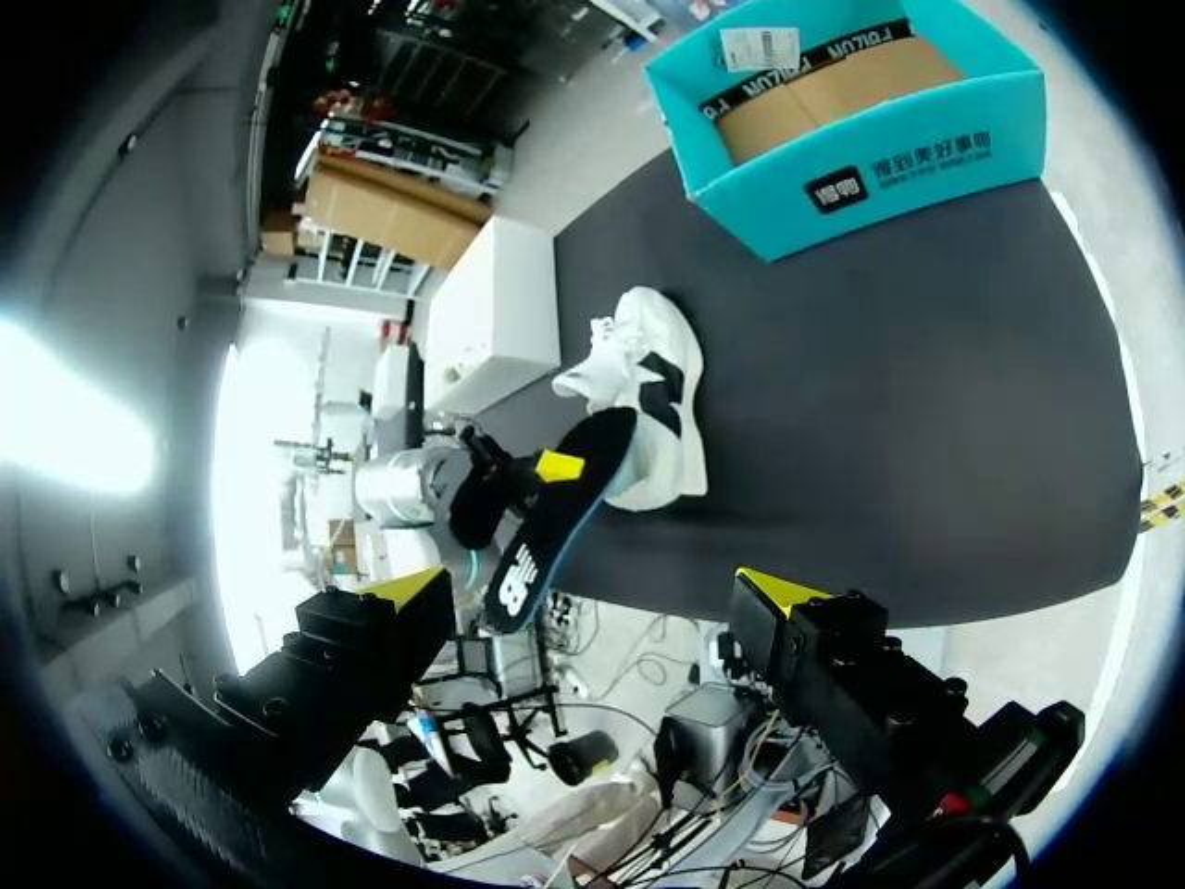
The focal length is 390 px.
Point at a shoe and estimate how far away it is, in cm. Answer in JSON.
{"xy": [643, 365], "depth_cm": 44.8}
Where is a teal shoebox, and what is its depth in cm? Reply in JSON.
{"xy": [845, 180], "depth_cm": 24.0}
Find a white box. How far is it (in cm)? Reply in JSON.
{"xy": [491, 315], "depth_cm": 61.4}
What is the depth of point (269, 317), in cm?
348.3
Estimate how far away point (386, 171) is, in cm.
242.3
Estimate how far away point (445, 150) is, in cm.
265.1
